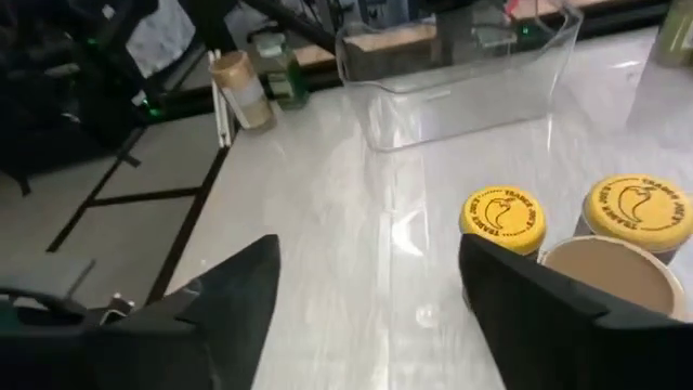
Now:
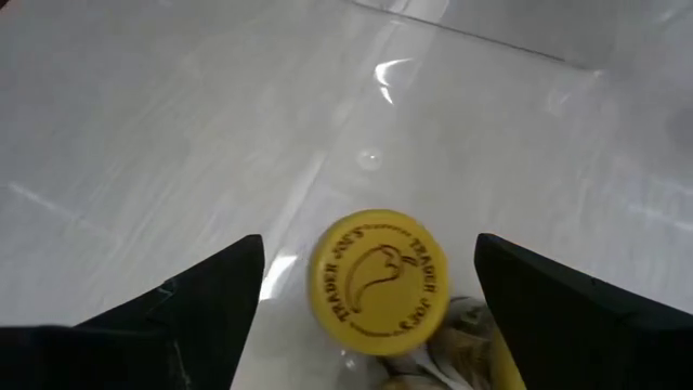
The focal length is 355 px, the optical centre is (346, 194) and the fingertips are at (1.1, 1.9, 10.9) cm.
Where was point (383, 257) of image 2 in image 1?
[496, 203]
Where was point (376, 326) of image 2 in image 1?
[516, 229]
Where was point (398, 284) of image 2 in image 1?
[512, 210]
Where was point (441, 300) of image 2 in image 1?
[537, 206]
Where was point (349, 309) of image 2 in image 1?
[496, 229]
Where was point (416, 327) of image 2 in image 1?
[535, 222]
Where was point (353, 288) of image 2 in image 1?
[492, 220]
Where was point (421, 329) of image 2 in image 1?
[538, 222]
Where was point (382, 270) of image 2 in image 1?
[500, 208]
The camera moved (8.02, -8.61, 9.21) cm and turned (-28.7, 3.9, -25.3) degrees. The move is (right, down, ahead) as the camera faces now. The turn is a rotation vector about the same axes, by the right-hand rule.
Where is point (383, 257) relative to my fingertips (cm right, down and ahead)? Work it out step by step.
In image 1: (496, 203)
Lens distortion: small
Without the rotation = (496, 203) rotated by (28.7, -3.9, 25.3) degrees = (499, 86)
Shift in y = 86 - 257 = -171 px
Pixels from centre = 86 - 194 = -108 px
Depth = (focal length * move down - pixels from centre * move ahead) / shift = (355 * (-8.61) - (-108) * 9.21) / (-171) = (-3056.55 - (-994.68)) / (-171) = -2061.87 / (-171) = 12.1 cm
Right of the camera = (x - centre x) * depth / focal length = (383 - 346) * 12.1 / 355 = 1.3 cm
Down from the camera = (y - centre y) * depth / focal length = (257 - 194) * 12.1 / 355 = 2.1 cm
Offset = (right, down, depth) - fingertips = (1.3, 2.1, 12.1) - (1.1, 1.9, 10.9) = (0.2, 0.2, 1.2) cm
Between the fingers? maybe
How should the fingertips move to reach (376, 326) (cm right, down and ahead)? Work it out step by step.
In image 1: (516, 229)
Lens distortion: small
Without the rotation = (516, 229) rotated by (28.7, -3.9, 25.3) degrees = (500, 119)
Shift in y = 119 - 326 = -207 px
Pixels from centre = 119 - 194 = -75 px
Depth = (focal length * move down - pixels from centre * move ahead) / shift = (355 * (-8.61) - (-75) * 9.21) / (-207) = (-3056.55 - (-690.75)) / (-207) = -2365.8 / (-207) = 11.4 cm
Right of the camera = (x - centre x) * depth / focal length = (376 - 346) * 11.4 / 355 = 1.0 cm
Down from the camera = (y - centre y) * depth / focal length = (326 - 194) * 11.4 / 355 = 4.2 cm
Offset = (right, down, depth) - fingertips = (1.0, 4.2, 11.4) - (1.1, 1.9, 10.9) = (-0.1, 2.3, 0.5) cm
Between the fingers? no
